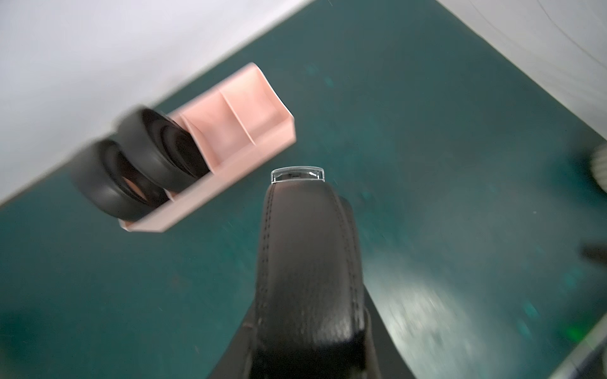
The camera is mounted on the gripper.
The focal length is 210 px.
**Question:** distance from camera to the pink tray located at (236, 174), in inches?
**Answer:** 14.1 in

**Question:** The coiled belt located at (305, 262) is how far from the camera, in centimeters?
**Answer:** 7.0 cm

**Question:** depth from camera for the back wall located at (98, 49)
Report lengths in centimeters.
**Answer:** 32.4 cm

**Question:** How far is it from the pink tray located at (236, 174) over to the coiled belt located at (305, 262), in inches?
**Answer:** 12.3 in

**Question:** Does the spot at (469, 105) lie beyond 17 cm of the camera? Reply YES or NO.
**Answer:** YES

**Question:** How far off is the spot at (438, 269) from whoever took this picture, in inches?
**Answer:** 12.9 in

